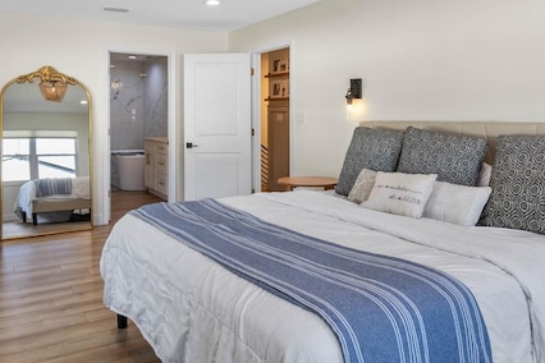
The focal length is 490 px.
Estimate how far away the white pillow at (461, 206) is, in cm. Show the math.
Edges: (430, 195), (484, 207)
Physical size: about 30.8 cm
Apparent size = sqrt((484 - 430)^2 + (207 - 195)^2) = 55 px
Distance from the camera = focal length * physical size / apparent size = 490 * 30.8 / 55 = 274.4 cm
